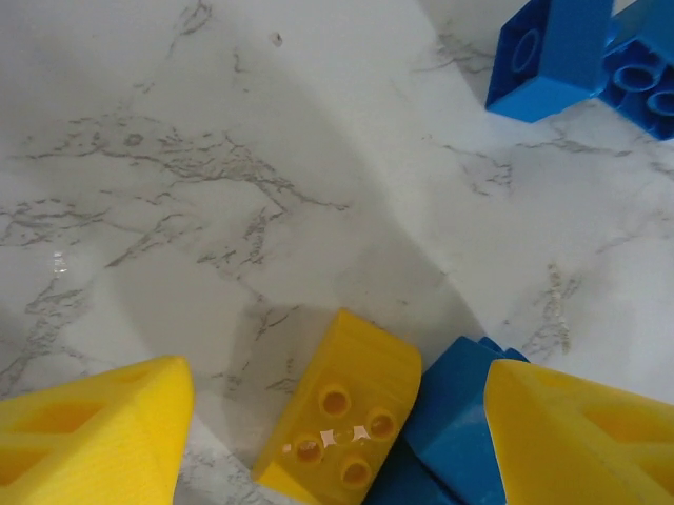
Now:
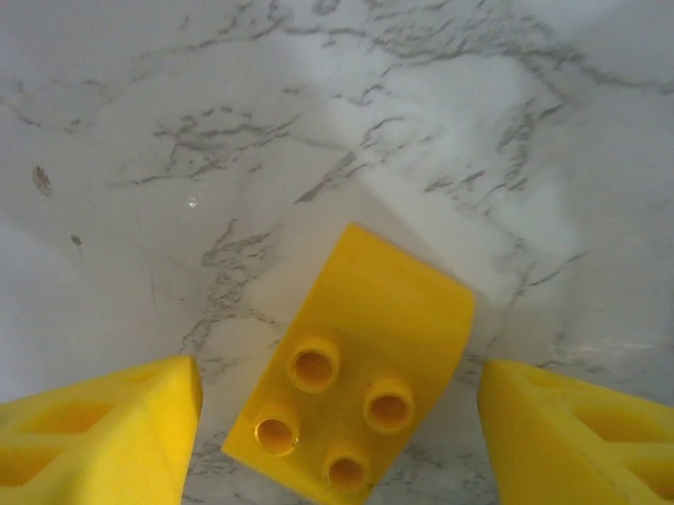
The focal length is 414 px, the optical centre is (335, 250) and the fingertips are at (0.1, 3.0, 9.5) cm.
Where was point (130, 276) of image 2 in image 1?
out of view
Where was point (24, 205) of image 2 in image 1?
out of view
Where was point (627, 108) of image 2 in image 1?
[320, 217]
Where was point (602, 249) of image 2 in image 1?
[313, 302]
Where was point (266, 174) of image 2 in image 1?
[84, 246]
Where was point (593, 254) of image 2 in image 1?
[307, 304]
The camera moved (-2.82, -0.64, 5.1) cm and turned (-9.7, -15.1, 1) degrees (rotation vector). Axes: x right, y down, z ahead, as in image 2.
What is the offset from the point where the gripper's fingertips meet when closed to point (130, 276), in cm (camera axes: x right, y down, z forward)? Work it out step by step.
Same point in image 1: out of view, so can't triangulate
Depth by eye ≈ 10.2 cm
Right of the camera = (x − centre x) × depth ÷ focal length = (130 − 335) × 10.2 ÷ 414 = -5.1 cm
Down from the camera = (y − centre y) × depth ÷ focal length = (276 − 250) × 10.2 ÷ 414 = 0.6 cm
Offset = (right, down, depth) − fingertips = (-5.1, 0.6, 10.2) − (0.1, 3.0, 9.5) = (-5.2, -2.4, 0.7) cm
Between the fingers? no
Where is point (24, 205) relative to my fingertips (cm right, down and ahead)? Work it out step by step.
Same point in image 1: out of view, so can't triangulate
Depth by eye ≈ 10.1 cm
Right of the camera = (x − centre x) × depth ÷ focal length = (24 − 335) × 10.1 ÷ 414 = -7.6 cm
Down from the camera = (y − centre y) × depth ÷ focal length = (205 − 250) × 10.1 ÷ 414 = -1.1 cm
Offset = (right, down, depth) − fingertips = (-7.6, -1.1, 10.1) − (0.1, 3.0, 9.5) = (-7.7, -4.1, 0.6) cm
Between the fingers? no
